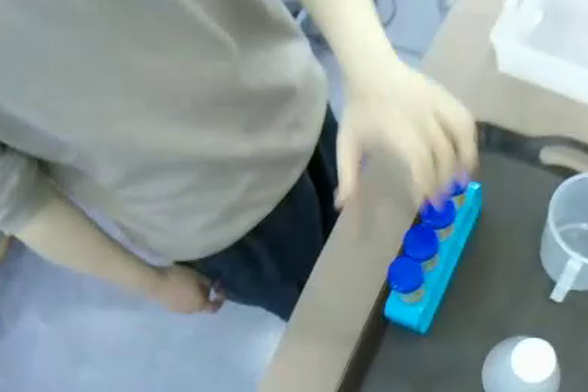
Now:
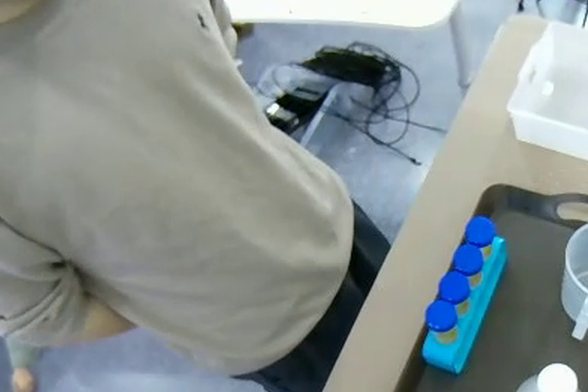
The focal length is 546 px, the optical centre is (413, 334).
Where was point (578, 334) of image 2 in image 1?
[557, 296]
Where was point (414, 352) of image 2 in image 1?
[376, 309]
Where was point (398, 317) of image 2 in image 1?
[358, 267]
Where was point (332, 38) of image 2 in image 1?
out of view
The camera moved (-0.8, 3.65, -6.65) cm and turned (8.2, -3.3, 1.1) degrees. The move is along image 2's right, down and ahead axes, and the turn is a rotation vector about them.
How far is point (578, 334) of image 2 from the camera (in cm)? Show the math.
Match in image 1: (557, 296)
Lens distortion: small
Corrected for the turn = (557, 296) rotated by (-8.2, 3.3, -1.1) degrees = (591, 371)
Disparity in y = 371 - 334 = 37 px
Pixels from centre = 371 - 334 = 37 px
Depth = (focal length * move down - pixels from centre * move ahead) / disparity = (546 * 3.65 - 37 * (-6.65)) / 37 = (1992.9 - (-246.05)) / 37 = 2238.95 / 37 = 60.5 cm
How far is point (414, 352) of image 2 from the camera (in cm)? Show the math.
Match in image 1: (376, 309)
Lens distortion: small
Corrected for the turn = (376, 309) rotated by (-8.2, 3.3, -1.1) degrees = (408, 388)
Disparity in y = 388 - 352 = 36 px
Pixels from centre = 388 - 334 = 54 px
Depth = (focal length * move down - pixels from centre * move ahead) / disparity = (546 * 3.65 - 54 * (-6.65)) / 36 = (1992.9 - (-359.1)) / 36 = 2352 / 36 = 65.3 cm
